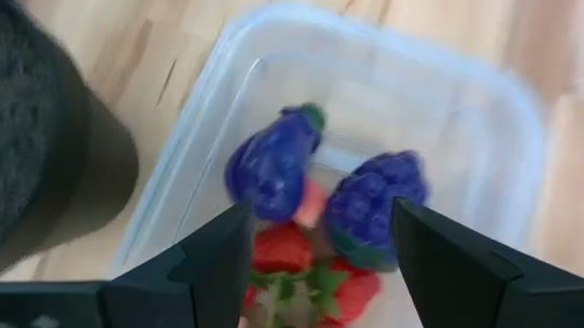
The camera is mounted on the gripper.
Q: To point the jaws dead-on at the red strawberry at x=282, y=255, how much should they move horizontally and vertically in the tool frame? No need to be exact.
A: 0.01 metres left, 0.05 metres down
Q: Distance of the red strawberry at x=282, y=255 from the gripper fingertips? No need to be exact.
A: 0.06 metres
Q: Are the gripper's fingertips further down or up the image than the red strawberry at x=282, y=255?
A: up
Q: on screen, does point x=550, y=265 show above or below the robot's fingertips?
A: below
